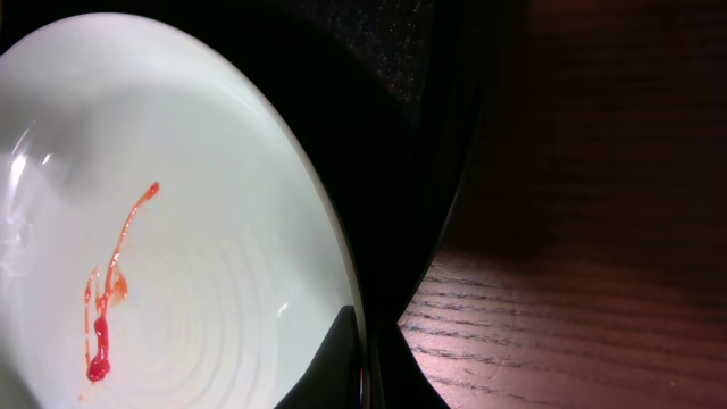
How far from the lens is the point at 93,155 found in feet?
0.460

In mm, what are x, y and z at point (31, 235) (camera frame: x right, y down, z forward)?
(-139, 14, 154)

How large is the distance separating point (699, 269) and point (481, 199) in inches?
2.29

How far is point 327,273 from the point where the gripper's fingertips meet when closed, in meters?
0.024

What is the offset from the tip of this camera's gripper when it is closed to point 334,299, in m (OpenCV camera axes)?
(-0.008, -0.006, 0.016)

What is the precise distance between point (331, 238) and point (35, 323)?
14.4 cm

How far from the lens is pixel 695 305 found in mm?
98

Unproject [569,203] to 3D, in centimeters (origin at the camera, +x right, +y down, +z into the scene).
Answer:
(5.8, 0.0, 10.2)

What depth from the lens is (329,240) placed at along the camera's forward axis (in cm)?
11.0

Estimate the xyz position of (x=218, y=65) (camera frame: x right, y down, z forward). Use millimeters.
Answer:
(-45, -44, 118)

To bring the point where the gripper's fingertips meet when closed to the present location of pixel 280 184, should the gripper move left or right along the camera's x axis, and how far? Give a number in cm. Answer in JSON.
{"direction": "left", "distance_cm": 2.5}

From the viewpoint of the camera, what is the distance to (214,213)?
125mm

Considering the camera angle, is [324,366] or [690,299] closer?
[324,366]

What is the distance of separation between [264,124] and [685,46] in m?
0.112

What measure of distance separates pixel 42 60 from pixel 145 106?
0.044 metres

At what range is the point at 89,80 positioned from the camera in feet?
0.439

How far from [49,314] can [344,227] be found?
0.136m

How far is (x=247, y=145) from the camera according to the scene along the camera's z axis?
0.117 meters

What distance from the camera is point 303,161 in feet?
0.368

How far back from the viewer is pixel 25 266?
156mm

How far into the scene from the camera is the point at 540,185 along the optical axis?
4.06 inches

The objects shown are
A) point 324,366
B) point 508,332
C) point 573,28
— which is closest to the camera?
point 324,366

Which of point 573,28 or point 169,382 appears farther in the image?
point 169,382

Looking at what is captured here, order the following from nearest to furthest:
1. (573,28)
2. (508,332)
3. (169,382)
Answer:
(573,28) → (508,332) → (169,382)

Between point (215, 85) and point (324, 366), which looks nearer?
point (324, 366)

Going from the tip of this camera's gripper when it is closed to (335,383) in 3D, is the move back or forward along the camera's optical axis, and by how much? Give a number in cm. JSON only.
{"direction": "back", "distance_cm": 3.6}

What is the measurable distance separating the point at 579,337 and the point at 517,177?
51mm
